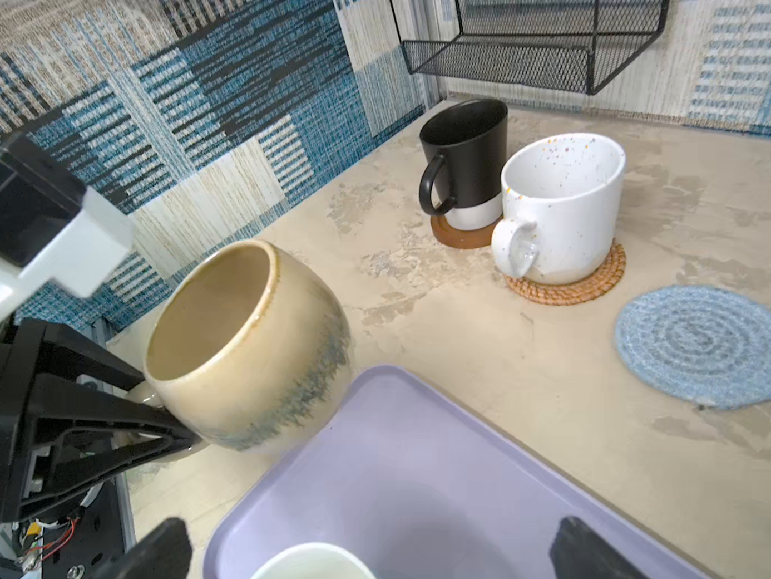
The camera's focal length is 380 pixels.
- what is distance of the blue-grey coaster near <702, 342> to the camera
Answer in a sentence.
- The distance from the camera to the blue-grey coaster near <702, 342> is 27.6 cm.
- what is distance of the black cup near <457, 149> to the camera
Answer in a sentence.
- The distance from the camera to the black cup near <457, 149> is 36.2 cm.
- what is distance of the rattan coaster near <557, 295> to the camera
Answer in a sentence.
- The distance from the camera to the rattan coaster near <557, 295> is 34.6 cm.
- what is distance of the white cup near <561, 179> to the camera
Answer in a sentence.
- The distance from the camera to the white cup near <561, 179> is 34.9 cm.
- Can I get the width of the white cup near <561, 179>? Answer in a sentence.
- Side to side, the width of the white cup near <561, 179> is about 8.8 cm.
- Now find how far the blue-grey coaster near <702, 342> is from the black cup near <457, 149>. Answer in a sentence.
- As the crow flies, the black cup near <457, 149> to the blue-grey coaster near <702, 342> is 24.9 cm.
